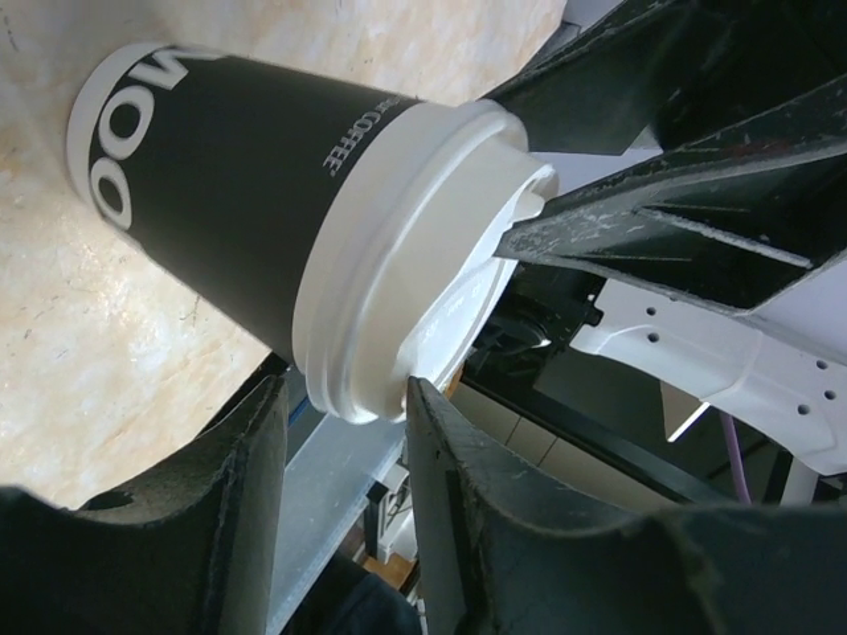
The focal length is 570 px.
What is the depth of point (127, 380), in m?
0.25
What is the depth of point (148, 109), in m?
0.15
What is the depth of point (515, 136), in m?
0.14
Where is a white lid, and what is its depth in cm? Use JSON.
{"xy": [404, 281], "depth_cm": 11.8}
